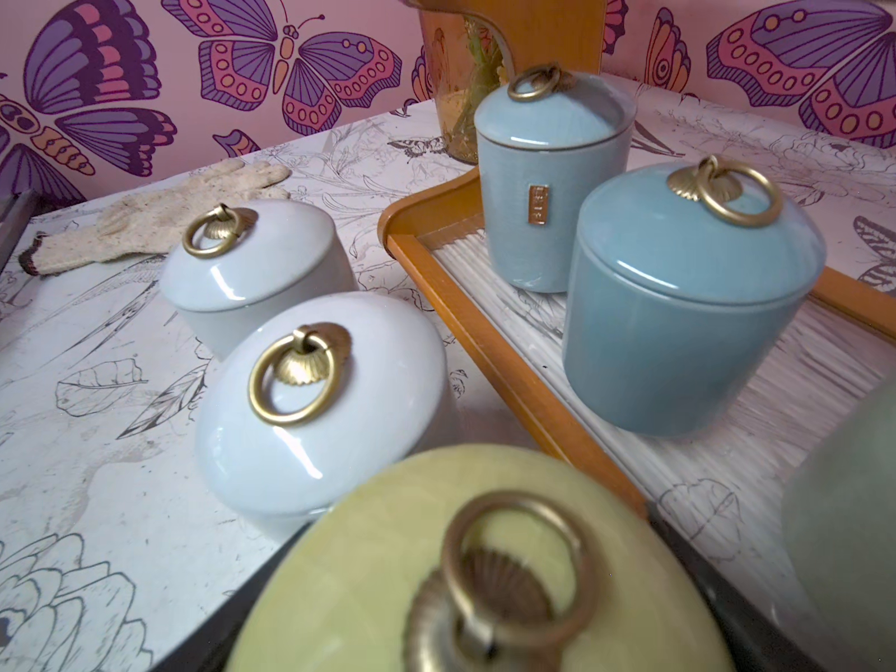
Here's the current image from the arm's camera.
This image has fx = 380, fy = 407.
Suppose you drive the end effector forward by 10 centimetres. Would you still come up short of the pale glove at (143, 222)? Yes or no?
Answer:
Yes
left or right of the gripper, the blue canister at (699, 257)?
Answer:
right
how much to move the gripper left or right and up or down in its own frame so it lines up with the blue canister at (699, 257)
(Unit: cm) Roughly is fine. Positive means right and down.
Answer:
(6, -6)
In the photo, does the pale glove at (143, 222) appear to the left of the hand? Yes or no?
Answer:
Yes
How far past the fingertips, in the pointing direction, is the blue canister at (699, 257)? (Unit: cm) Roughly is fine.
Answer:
4
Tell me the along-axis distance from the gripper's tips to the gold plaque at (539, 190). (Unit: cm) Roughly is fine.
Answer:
13
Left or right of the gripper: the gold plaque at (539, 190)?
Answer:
right
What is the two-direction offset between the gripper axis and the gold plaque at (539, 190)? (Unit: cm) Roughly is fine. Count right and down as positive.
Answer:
(3, -6)
